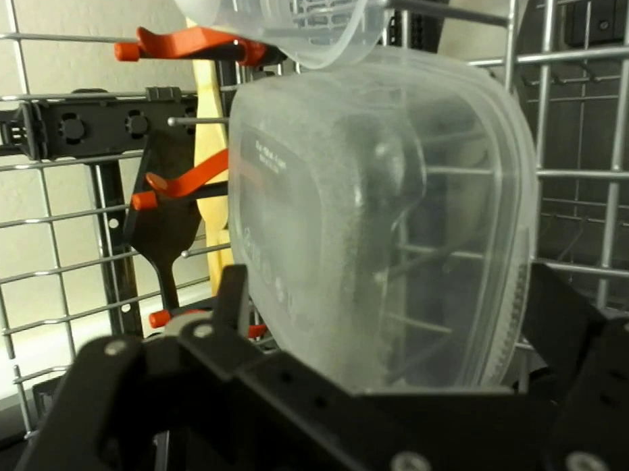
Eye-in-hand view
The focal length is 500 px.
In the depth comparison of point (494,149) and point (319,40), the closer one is point (494,149).
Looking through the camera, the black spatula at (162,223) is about 39.6 cm away.
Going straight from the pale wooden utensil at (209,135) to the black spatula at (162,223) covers 8.1 cm.
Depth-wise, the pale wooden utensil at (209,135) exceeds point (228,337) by 27.2 cm.
